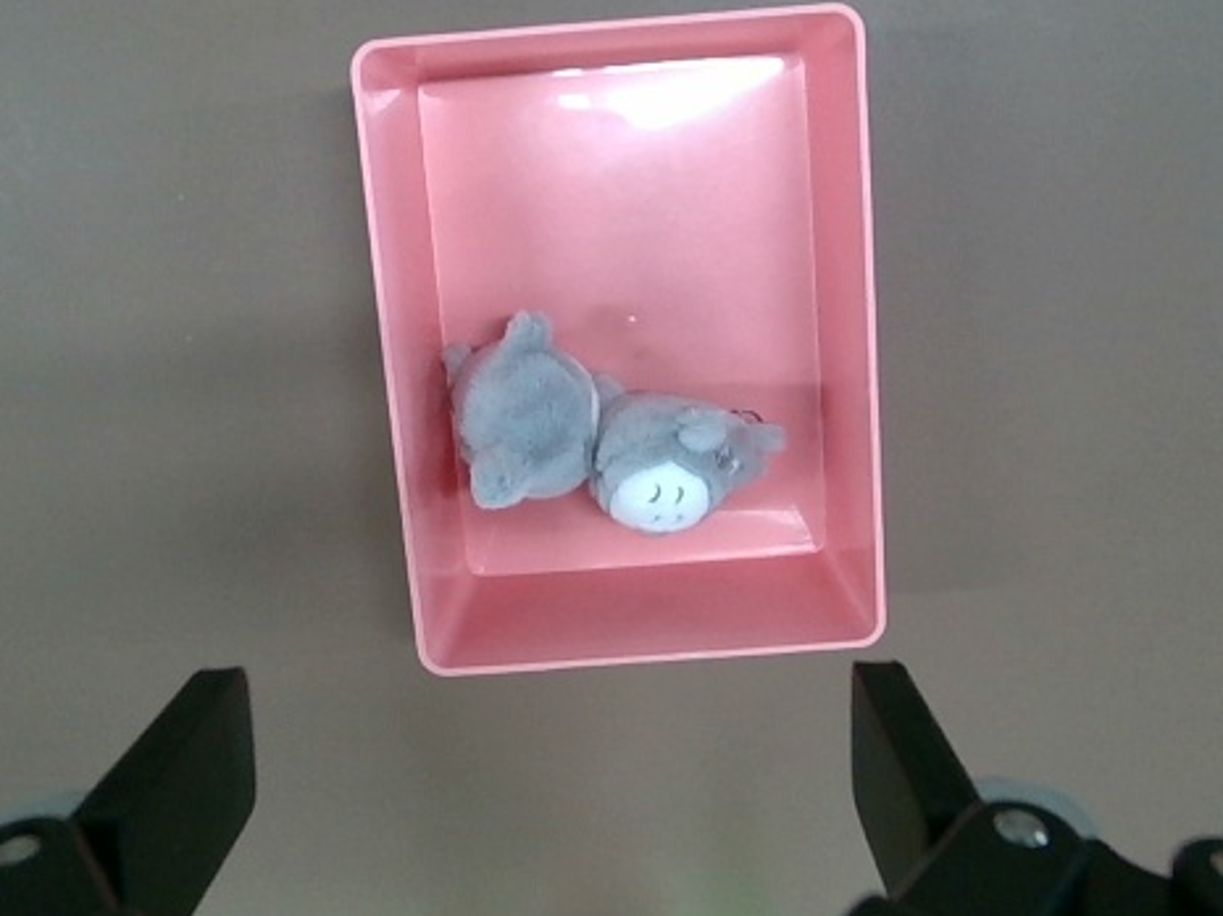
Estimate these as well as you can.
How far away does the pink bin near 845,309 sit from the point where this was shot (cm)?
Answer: Around 53.9cm.
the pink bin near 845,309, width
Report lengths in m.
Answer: I'd say 0.245m.
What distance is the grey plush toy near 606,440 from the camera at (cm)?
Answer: It's 55.0cm away.
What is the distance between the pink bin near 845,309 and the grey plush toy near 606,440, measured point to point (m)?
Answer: The distance is about 0.146m.
